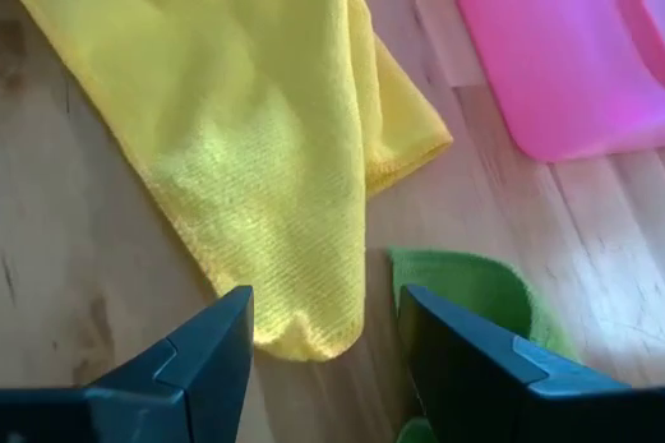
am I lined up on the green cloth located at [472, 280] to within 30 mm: No
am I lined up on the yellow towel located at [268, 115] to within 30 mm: No
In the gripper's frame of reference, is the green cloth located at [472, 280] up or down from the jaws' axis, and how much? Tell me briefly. You'd move 22 mm down.
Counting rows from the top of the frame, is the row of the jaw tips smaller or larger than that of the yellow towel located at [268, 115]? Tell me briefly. The row number is larger for the jaw tips.
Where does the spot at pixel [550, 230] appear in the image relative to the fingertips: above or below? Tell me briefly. The spot at pixel [550, 230] appears above the fingertips in the image.
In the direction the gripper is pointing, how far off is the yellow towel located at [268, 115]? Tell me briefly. About 67 mm.
